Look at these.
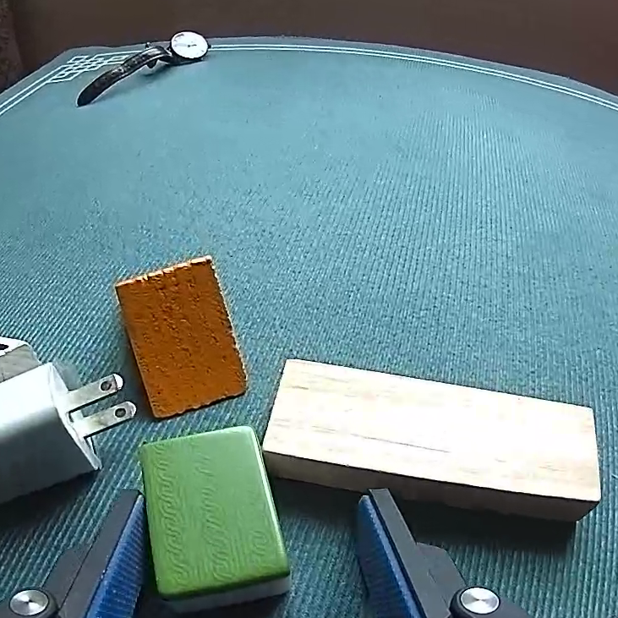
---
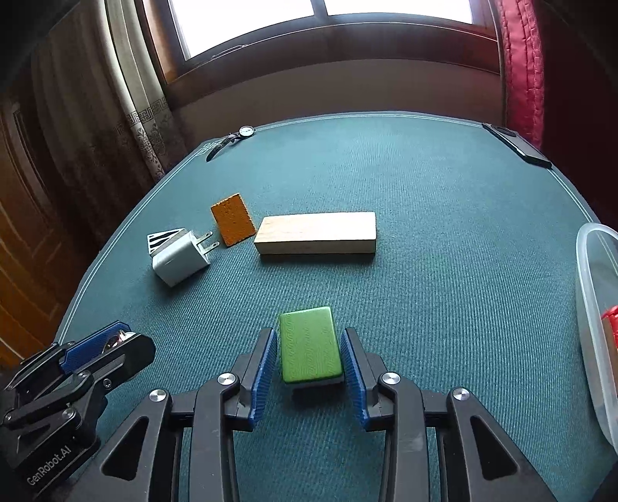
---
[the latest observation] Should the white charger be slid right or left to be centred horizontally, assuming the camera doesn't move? right
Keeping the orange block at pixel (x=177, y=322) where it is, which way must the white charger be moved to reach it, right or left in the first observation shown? right
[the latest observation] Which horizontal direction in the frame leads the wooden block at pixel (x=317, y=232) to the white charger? left
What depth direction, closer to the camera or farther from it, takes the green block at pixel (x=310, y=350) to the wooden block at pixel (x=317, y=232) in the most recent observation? farther
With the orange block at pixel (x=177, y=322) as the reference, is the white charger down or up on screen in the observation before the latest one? down
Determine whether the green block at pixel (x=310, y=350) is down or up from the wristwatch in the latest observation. down
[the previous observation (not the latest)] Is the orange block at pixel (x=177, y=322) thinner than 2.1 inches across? yep
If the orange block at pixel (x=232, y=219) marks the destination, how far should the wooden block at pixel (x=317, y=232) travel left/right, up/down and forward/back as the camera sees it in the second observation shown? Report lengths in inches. 2.9 inches left, then 0.7 inches up, then 1.3 inches forward
